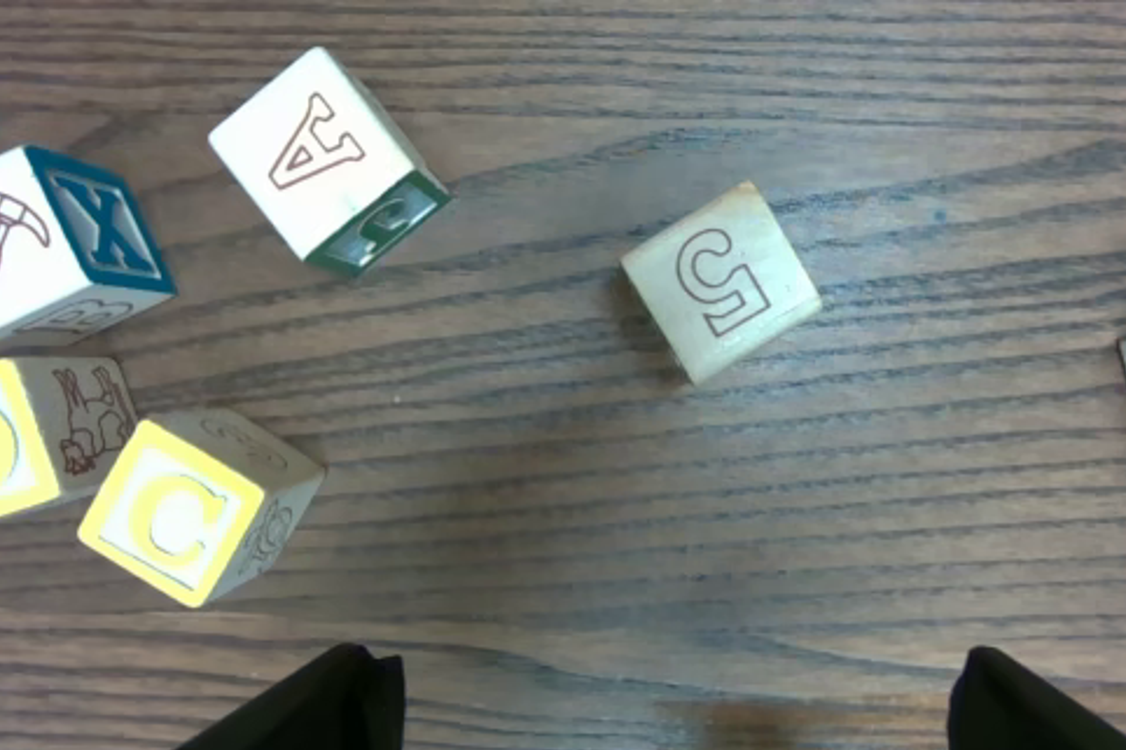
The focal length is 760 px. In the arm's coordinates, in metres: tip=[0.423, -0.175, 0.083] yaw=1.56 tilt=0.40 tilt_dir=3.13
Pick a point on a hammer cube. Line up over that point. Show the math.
Hammer cube: pixel (26, 237)
Where the gripper would land: (644, 542)
Gap right in the image ≈ -0.123 m
Gap up in the image ≈ 0.066 m
Image right, in the arm's axes = (cos(yaw), sin(yaw)) = (cos(1.56), sin(1.56)) = (0.011, 1.000)
Image up, in the arm's axes = (-sin(yaw), cos(yaw)) = (-1.000, 0.011)
Move = gap right * image right + gap up * image up = -0.123 * (0.011, 1.000) + 0.066 * (-1.000, 0.011) = (-0.067, -0.122) m
Target = tip + move = (0.423, -0.175) + (-0.067, -0.122) = (0.356, -0.297) m
Distance to move = sqrt((-0.067)^2 + (-0.122)^2) = 0.139 m
Lined up before moving (within 0.02 m)? 0.139 >= 0.02, so no
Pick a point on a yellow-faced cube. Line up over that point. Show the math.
Yellow-faced cube: pixel (209, 491)
Where the gripper would land: (644, 542)
Gap right in the image ≈ -0.087 m
Gap up in the image ≈ 0.016 m
Image right, in the arm's axes = (cos(yaw), sin(yaw)) = (cos(1.56), sin(1.56)) = (0.011, 1.000)
Image up, in the arm's axes = (-sin(yaw), cos(yaw)) = (-1.000, 0.011)
Move = gap right * image right + gap up * image up = -0.087 * (0.011, 1.000) + 0.016 * (-1.000, 0.011) = (-0.017, -0.087) m
Target = tip + move = (0.423, -0.175) + (-0.017, -0.087) = (0.406, -0.262) m
Distance to move = sqrt((-0.017)^2 + (-0.087)^2) = 0.089 m
Lined up before moving (within 0.02 m)? 0.089 >= 0.02, so no
